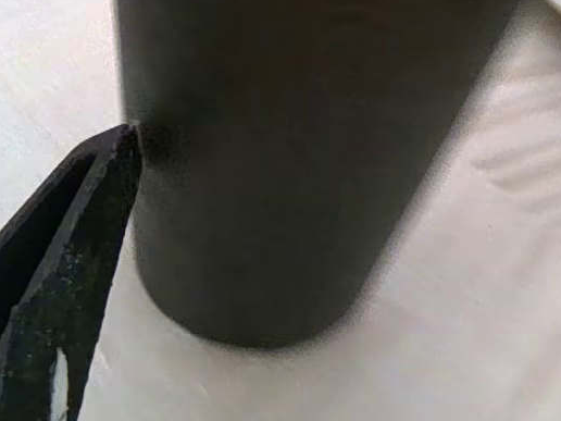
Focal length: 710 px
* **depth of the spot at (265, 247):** 142 millimeters
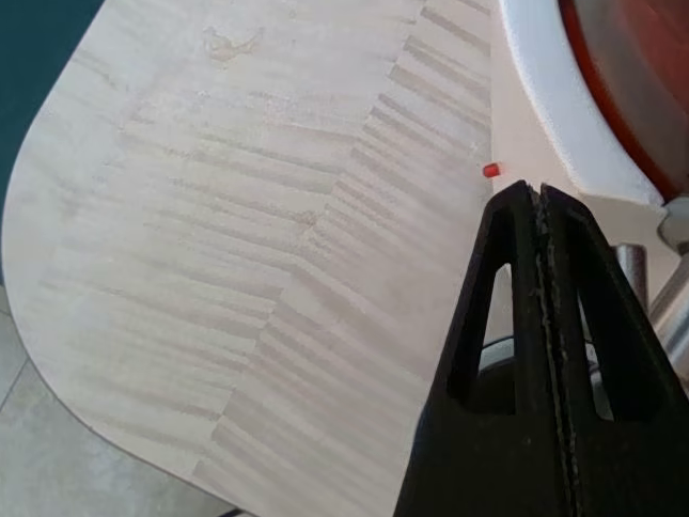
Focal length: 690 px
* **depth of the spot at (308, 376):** 378 millimeters
